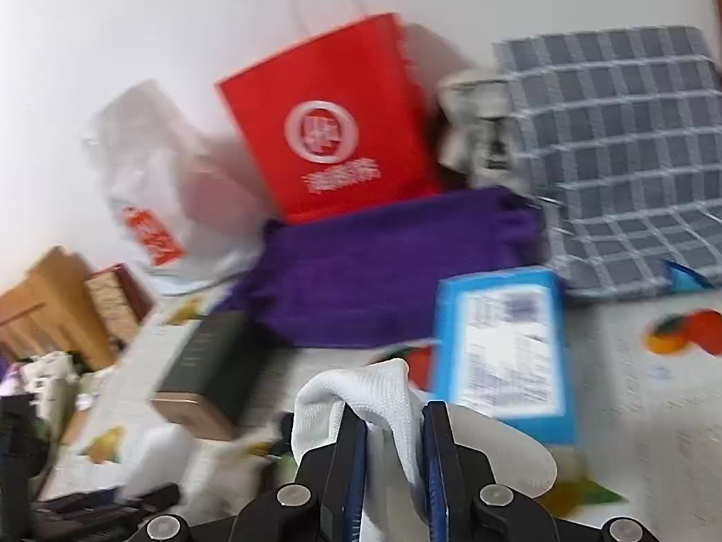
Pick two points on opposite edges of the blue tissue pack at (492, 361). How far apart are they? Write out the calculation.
Actual size ≈ 8.9 cm
Edge pixels: (432, 367), (567, 354)
Apparent size = √((567 − 432)² + (367 − 354)²) = 136 px
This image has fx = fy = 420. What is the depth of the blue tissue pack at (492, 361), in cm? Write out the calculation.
Depth = focal length × actual size / apparent size = 420 × 8.9 / 136 = 27.5 cm
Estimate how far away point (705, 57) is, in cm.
31.8
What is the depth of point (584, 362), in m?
0.305
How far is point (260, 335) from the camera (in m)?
0.421
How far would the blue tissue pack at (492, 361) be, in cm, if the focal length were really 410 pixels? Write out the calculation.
Depth = focal length × actual size / apparent size = 410 × 8.9 / 136 = 26.8 cm
